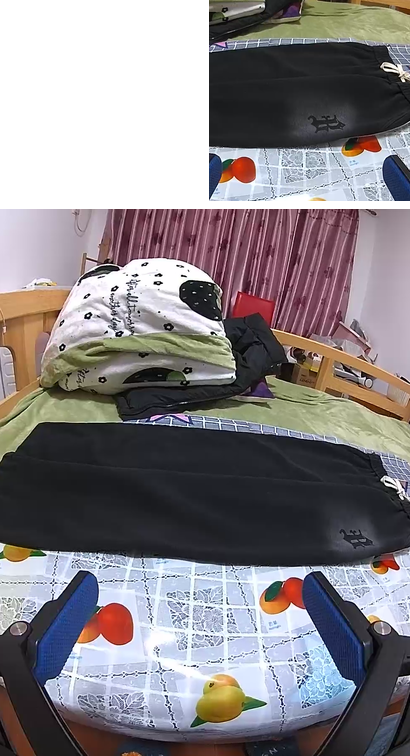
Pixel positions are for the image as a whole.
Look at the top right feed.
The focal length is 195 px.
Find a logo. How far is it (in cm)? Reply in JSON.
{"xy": [326, 123], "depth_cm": 38.7}
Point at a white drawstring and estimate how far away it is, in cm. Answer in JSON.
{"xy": [402, 75], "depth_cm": 48.4}
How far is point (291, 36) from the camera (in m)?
0.708
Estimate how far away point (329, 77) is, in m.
0.473
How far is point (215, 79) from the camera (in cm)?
48.4
